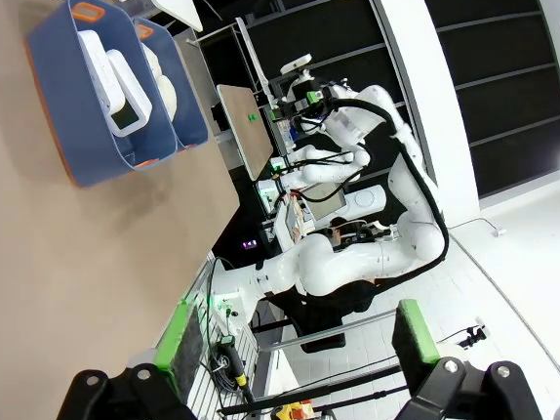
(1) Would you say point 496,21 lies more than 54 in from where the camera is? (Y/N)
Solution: Y.
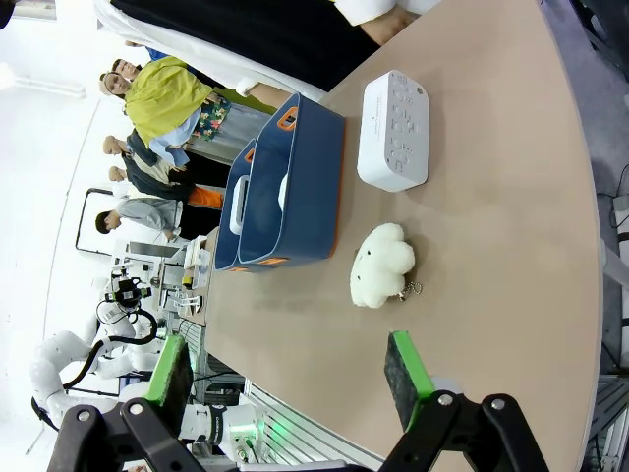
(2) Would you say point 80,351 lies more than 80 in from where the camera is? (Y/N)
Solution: N.
